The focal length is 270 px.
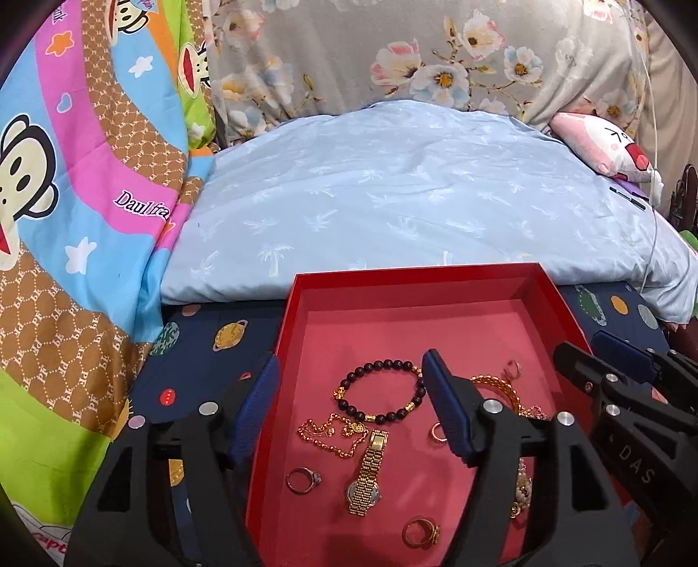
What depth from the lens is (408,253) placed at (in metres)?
0.269

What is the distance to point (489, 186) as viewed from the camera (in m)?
0.383

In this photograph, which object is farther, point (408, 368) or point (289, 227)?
point (289, 227)

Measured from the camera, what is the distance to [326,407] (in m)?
0.191

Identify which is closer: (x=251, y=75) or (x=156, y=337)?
(x=156, y=337)

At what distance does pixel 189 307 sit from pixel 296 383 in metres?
0.186

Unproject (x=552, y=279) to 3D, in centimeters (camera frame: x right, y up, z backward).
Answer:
(22.9, 0.3, -24.0)

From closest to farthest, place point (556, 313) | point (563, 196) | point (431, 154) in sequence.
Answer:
point (556, 313) < point (563, 196) < point (431, 154)

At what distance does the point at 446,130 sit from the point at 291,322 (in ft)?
2.421

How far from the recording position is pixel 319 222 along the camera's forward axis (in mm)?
323

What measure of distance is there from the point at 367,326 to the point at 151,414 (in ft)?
0.770

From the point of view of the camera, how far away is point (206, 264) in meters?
0.281

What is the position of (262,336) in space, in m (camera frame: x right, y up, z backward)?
(-0.085, -0.052, -0.249)

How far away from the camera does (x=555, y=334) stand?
0.612 feet

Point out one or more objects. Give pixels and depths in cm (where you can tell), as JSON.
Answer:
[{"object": "gold ring", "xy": [420, 533]}, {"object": "shallow red box", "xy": [301, 301], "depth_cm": 24.1}, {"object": "dark bead bracelet", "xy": [381, 391]}, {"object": "gold chain", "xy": [328, 432]}, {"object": "gold watch", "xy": [367, 476], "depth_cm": 14.3}, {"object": "stone-set ring", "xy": [302, 480]}]

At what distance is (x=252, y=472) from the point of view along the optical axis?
114 mm

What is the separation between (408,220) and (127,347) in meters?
0.359

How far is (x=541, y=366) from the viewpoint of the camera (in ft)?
0.614
